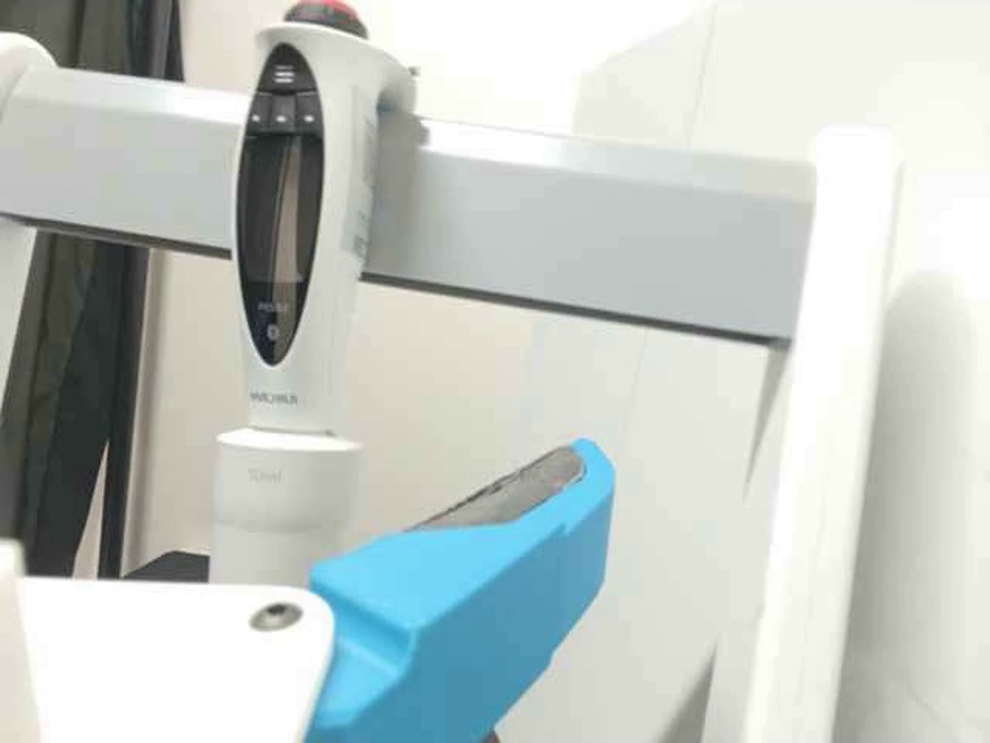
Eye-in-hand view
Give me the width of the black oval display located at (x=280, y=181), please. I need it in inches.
0.8
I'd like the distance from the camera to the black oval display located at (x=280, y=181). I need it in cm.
16.4
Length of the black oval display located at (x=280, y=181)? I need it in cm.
7.5
